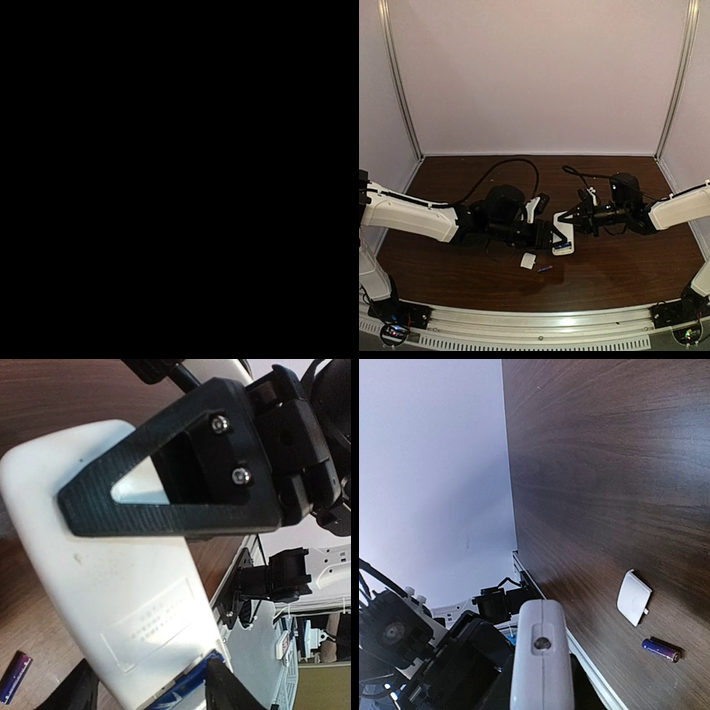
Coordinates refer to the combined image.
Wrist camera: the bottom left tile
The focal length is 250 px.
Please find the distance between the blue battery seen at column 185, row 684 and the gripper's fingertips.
1.6 cm
